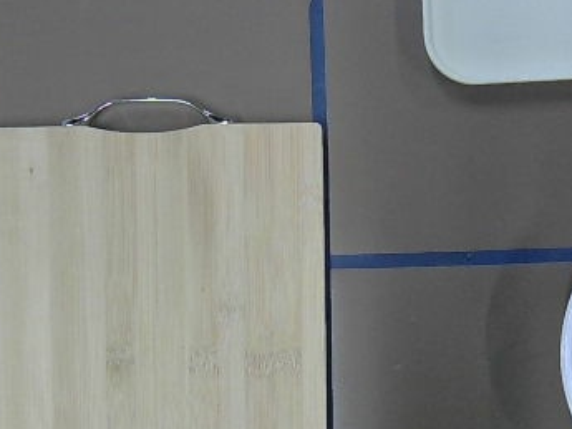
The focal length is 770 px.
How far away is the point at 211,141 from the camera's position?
53.3cm

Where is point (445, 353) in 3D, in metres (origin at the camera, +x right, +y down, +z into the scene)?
(0.110, 0.096, 0.522)

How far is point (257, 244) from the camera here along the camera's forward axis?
525mm

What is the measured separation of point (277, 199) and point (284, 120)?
56 millimetres

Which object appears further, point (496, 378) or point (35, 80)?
point (35, 80)

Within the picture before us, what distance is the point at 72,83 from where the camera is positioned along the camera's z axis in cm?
55.1

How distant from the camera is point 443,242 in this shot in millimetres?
526

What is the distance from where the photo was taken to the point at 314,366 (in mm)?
519

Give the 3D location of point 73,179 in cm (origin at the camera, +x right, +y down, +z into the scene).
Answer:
(-14.5, -2.3, 53.9)

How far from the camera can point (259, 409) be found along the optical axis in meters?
0.52

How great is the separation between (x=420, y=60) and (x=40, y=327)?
31.9cm

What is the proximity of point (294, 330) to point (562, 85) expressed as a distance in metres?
0.25

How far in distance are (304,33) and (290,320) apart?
19.7cm

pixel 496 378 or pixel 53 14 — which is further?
pixel 53 14

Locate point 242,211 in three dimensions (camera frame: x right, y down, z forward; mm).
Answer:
(-29, -2, 527)

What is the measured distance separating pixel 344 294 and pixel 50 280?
20.2 cm

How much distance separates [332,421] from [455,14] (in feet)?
0.96

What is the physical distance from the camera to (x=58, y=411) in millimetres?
530

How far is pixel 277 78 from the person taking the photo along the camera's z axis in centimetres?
54.1

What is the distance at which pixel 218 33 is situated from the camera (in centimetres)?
54.5
